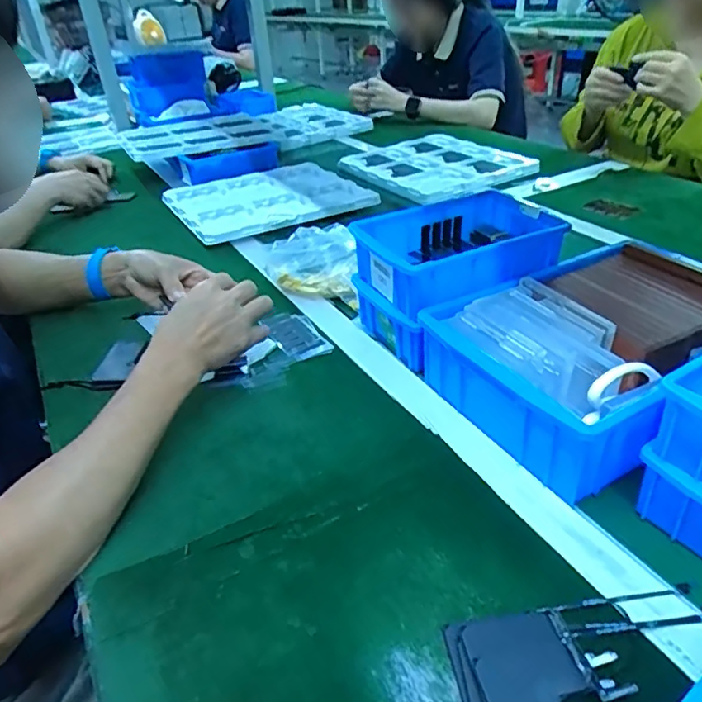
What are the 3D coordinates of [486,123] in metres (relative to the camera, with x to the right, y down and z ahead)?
(0.387, -0.648, 1.595)

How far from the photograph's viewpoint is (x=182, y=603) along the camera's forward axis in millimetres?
374

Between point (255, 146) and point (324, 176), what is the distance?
216 millimetres

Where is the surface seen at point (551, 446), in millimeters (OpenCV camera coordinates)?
(149, 71, 417)

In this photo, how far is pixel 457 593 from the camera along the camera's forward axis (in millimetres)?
372

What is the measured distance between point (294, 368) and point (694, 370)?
371 millimetres

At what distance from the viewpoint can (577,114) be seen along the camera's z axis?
1.36m

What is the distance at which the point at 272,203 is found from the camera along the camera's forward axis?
3.362ft

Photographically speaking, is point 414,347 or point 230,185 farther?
point 230,185

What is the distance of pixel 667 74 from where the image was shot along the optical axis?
1.01m

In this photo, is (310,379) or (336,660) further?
(310,379)

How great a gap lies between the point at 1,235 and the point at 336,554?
38.98 inches

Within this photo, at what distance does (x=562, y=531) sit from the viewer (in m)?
0.41

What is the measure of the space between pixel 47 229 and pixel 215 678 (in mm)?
995

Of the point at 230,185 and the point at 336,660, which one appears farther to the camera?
the point at 230,185

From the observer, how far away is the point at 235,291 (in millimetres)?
534

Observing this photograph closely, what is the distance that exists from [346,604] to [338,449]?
150 millimetres

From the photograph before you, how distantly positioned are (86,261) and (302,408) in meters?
0.37

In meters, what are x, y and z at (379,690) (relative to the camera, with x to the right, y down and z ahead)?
(0.016, 0.196, 0.323)

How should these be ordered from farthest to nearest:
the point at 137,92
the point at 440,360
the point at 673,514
the point at 137,92 > the point at 440,360 > the point at 673,514

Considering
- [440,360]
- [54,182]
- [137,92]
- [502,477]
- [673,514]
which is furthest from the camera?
[137,92]

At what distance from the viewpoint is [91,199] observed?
1.10 metres

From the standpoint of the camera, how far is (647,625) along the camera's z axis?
0.34m
